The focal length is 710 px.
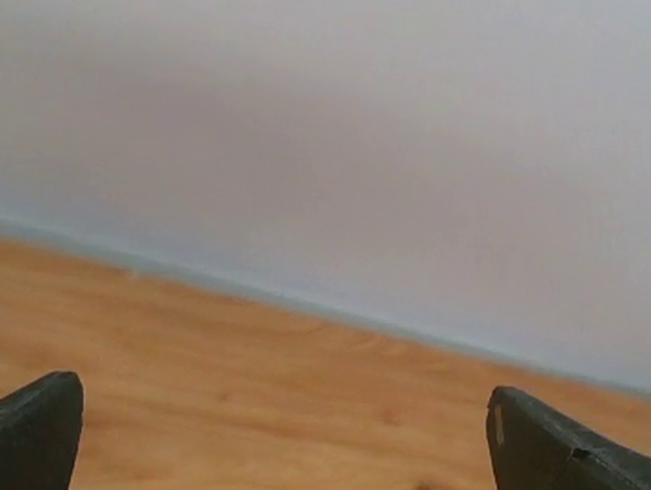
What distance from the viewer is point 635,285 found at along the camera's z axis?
2.216ft

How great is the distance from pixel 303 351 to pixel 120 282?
0.526ft

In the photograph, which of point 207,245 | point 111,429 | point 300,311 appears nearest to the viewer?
point 111,429

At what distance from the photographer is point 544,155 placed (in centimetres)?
54.6

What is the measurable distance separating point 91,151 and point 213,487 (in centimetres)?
25.0

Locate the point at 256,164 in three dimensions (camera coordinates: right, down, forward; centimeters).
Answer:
(-5.1, -5.8, 52.4)

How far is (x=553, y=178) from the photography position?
564mm

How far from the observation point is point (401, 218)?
57.9cm

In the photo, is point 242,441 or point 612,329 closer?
point 242,441

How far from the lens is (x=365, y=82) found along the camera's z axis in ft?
1.583

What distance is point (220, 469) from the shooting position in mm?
480

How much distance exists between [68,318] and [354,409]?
0.238 metres

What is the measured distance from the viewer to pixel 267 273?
61.0 cm

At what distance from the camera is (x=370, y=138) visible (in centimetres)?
51.8

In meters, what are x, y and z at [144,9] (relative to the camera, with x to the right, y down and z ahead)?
(-0.109, -0.140, 0.430)

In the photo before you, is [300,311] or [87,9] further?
[300,311]

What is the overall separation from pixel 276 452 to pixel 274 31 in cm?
29.2

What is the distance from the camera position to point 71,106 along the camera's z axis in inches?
18.58

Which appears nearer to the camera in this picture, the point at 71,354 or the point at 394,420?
the point at 71,354

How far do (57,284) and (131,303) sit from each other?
0.186 feet

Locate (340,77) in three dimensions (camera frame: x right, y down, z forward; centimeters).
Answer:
(0.9, -10.9, 47.8)

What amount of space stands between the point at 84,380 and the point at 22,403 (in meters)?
0.376

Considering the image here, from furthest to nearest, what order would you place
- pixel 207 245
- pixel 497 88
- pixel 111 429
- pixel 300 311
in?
pixel 300 311 > pixel 207 245 > pixel 497 88 > pixel 111 429
